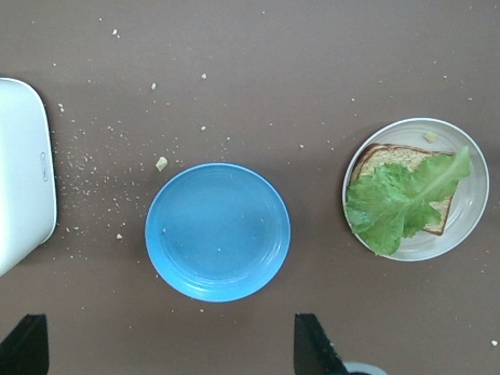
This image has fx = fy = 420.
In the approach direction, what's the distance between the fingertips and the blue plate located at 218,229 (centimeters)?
About 41.8 centimeters, forward only.

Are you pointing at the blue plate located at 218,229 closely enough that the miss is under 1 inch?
no

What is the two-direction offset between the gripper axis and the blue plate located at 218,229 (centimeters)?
Go 3.7 centimeters to the right and 6.5 centimeters down.

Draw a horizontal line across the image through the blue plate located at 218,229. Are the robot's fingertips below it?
Yes.

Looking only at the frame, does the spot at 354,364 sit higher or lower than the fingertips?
The spot at 354,364 is lower in the frame.

